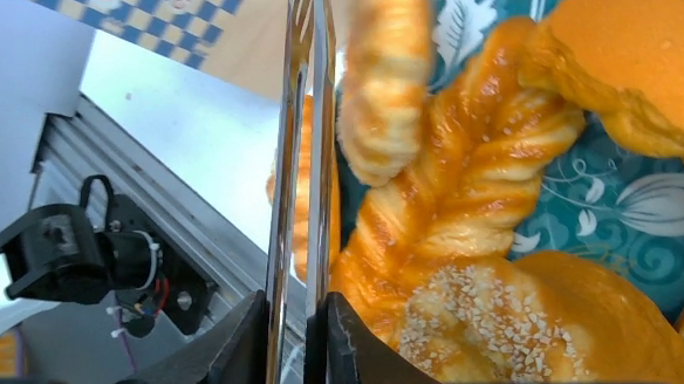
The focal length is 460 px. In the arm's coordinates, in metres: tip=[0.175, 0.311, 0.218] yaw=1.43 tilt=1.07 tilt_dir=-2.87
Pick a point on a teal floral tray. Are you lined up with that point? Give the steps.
Teal floral tray: at (626, 245)
Going straight down, the gripper lands at: (428, 292)
Offset right in the image ≈ 0.081 m
Offset up in the image ≈ 0.026 m
Image right, in the arm's axes = (cos(yaw), sin(yaw)) = (cos(1.43), sin(1.43)) = (0.140, 0.990)
Image up, in the arm's axes = (-sin(yaw), cos(yaw)) = (-0.990, 0.140)
Move = offset right × image right + offset up × image up = 0.081 × (0.140, 0.990) + 0.026 × (-0.990, 0.140) = (-0.014, 0.084) m
Target = tip + move = (0.175, 0.311) + (-0.014, 0.084) = (0.161, 0.395) m
Distance to move = √((-0.014)² + 0.084²) = 0.085 m
Lined up (within 0.02 m)? 0.085 ≥ 0.02, so no
